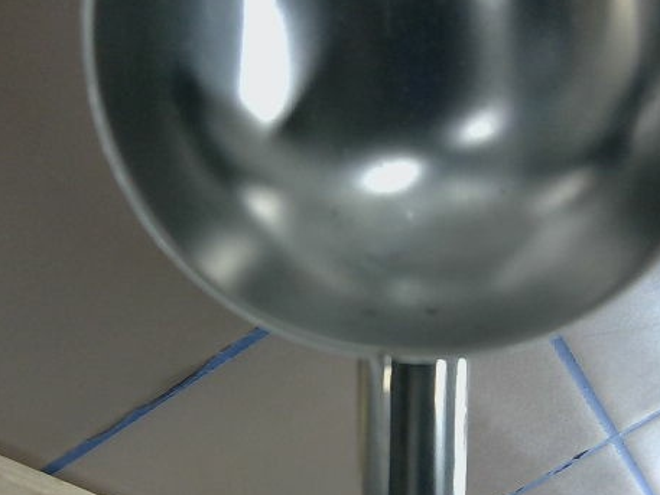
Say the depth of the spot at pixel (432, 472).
The depth is 10.9 cm.
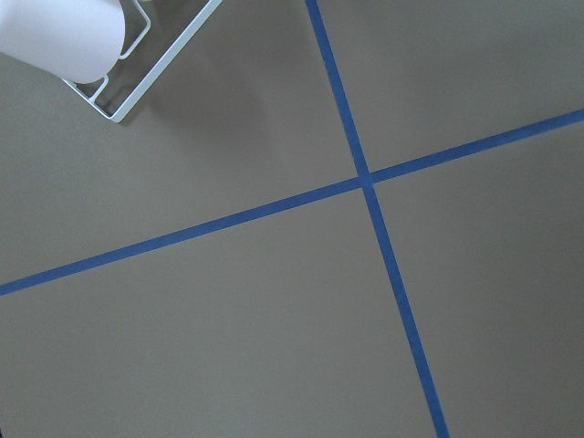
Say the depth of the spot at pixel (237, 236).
The depth is 38.3 cm.
